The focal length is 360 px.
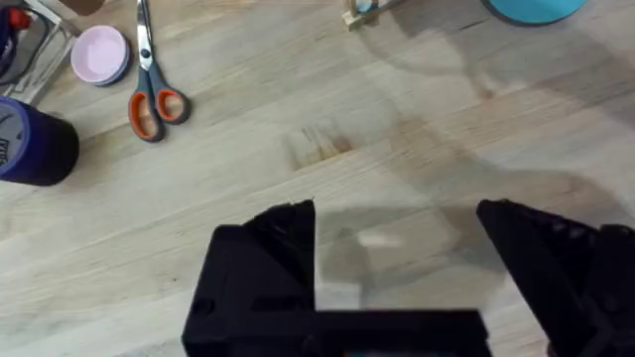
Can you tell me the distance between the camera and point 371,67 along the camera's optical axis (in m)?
0.426

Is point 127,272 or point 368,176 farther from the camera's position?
point 127,272

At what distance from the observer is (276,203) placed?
42.0 centimetres

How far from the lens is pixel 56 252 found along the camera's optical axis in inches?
18.10

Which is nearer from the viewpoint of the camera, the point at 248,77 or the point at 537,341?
the point at 537,341

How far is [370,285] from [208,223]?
201 millimetres

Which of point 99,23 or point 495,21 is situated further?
point 99,23

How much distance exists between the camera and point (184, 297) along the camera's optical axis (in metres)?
0.422

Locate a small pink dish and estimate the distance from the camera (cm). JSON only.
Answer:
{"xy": [100, 54], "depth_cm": 48.0}

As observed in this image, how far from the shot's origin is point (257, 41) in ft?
1.495

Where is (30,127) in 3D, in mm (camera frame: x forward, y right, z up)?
(408, -321, 62)

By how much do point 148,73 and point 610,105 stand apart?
1.751 ft

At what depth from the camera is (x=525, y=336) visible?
35.8cm

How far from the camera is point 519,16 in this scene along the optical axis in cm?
39.8

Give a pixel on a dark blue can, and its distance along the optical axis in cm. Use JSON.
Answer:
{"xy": [35, 144], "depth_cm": 41.3}

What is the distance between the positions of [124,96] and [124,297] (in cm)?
25.7

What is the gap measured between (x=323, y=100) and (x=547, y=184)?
0.843 ft

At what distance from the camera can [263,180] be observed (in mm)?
427

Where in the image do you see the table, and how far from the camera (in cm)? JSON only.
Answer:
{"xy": [397, 149], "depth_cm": 40.6}

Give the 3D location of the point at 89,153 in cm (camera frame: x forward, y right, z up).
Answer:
(47.3, -29.4, 3.8)
